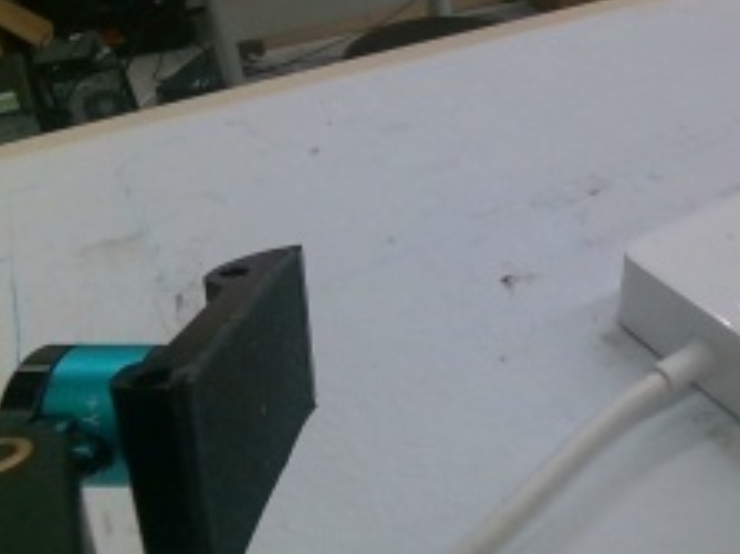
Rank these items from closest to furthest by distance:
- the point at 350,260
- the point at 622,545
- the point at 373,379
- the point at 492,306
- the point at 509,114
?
the point at 622,545 → the point at 373,379 → the point at 492,306 → the point at 350,260 → the point at 509,114

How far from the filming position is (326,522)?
7.95 inches

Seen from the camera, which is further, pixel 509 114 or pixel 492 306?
pixel 509 114

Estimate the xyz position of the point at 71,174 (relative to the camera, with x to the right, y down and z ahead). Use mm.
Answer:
(-153, -54, 407)

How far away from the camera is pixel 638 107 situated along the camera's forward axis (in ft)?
1.258

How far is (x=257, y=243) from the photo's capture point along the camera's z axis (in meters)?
0.325

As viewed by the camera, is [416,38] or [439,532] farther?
[416,38]

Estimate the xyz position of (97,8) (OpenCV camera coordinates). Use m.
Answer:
(-0.899, -0.908, 2.621)

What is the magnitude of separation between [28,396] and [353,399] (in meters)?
0.159

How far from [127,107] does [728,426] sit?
1.634m

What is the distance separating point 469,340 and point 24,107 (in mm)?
1401

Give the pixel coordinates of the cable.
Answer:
[519, 499]

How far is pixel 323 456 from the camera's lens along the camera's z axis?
0.222m

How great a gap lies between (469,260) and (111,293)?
0.144m

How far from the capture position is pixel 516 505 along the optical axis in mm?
185

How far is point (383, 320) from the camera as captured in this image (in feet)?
0.882

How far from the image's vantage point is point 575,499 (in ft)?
0.631

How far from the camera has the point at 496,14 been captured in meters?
2.697
